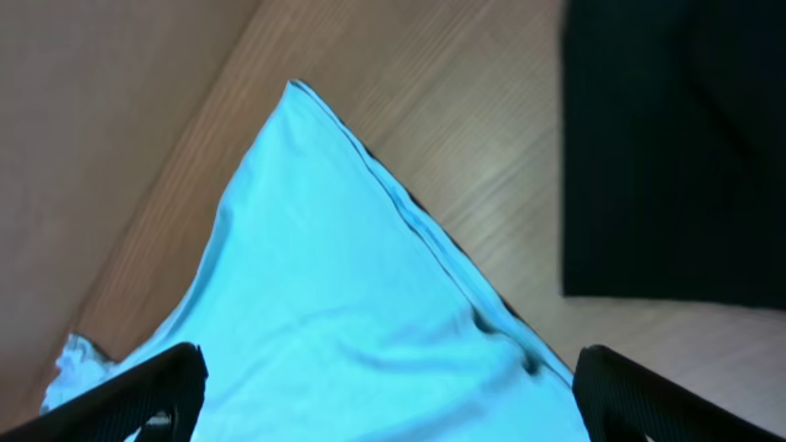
Could you work out how far sideways the hand needs to shift to line up with the blue cloth @ (366, 345) in cm? Roughly is fine. Reply in plain English.
=> Roughly 2 centimetres to the left.
Along the gripper's pointing direction, would the blue cloth @ (366, 345) lie beyond a 10 centimetres advance?
=> yes
